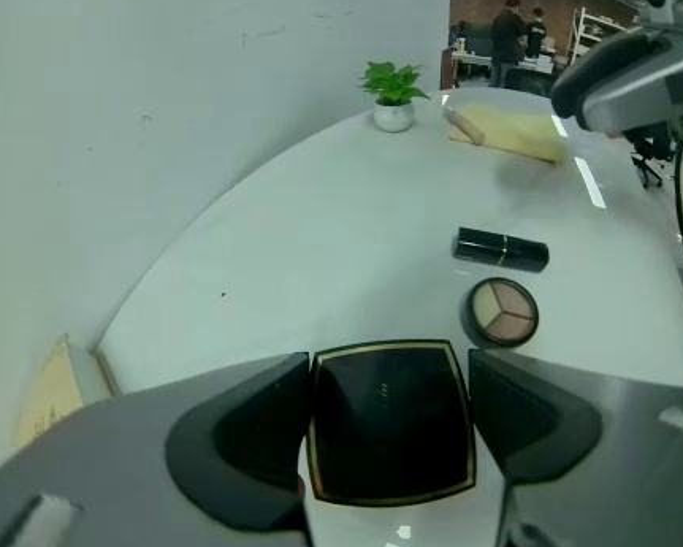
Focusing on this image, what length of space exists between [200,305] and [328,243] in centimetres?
12.4

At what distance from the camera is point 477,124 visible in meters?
0.280

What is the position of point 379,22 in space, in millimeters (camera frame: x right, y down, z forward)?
(65, -659, 426)

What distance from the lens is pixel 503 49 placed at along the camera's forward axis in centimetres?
192.7

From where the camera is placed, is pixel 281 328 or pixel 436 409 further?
pixel 281 328

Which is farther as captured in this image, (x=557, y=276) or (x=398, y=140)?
(x=398, y=140)

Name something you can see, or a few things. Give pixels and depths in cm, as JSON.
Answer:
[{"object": "black compact", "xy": [389, 430], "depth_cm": 9.4}, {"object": "round eyeshadow pan", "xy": [503, 311], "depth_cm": 13.1}]

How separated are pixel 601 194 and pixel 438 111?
303 millimetres

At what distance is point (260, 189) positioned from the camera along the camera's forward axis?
28.0 cm

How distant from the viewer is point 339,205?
0.781ft

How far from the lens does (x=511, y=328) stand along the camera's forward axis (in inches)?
4.85

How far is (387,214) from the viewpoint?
0.716ft

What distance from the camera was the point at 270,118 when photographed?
1.013 feet

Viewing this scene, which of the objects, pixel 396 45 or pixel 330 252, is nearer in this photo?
pixel 330 252

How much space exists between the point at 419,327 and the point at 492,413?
0.080 metres

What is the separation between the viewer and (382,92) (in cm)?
25.2

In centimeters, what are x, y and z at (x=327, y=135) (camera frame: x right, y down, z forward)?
(-2.9, -21.3, 33.9)

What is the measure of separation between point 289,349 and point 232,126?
0.903 feet
